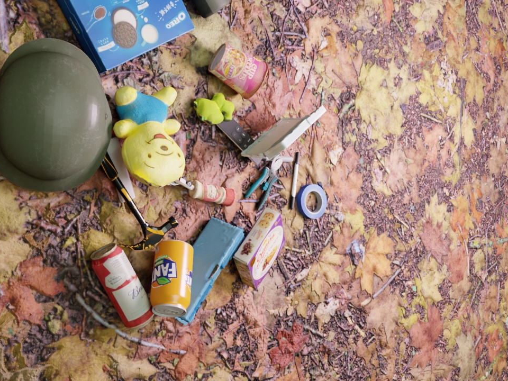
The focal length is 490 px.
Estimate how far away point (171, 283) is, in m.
0.94
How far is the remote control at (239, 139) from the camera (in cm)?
113.8
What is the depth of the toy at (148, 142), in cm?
95.2
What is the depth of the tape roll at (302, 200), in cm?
127.5
